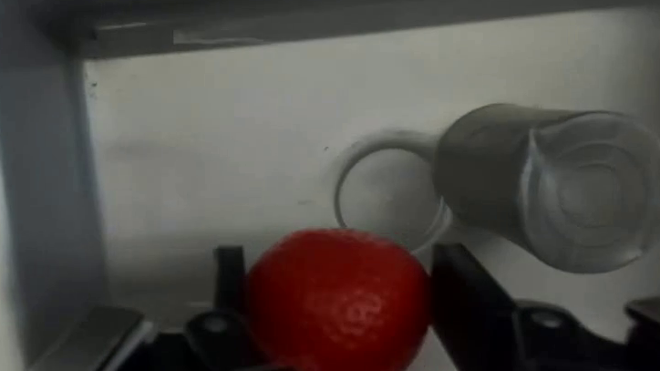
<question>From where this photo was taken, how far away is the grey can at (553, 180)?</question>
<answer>17.1 cm</answer>
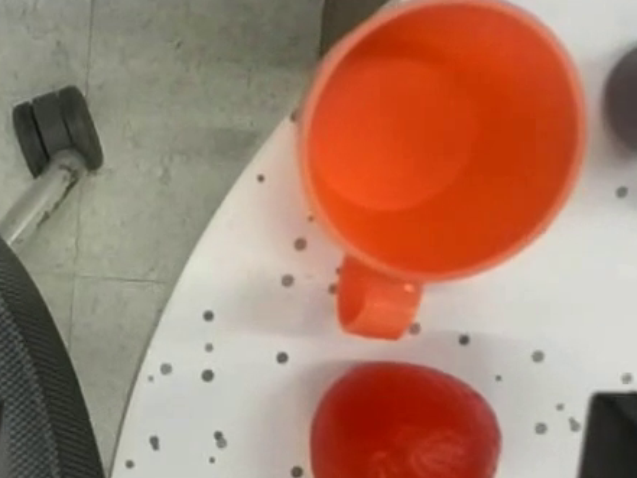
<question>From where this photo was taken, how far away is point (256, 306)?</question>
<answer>26.8 cm</answer>
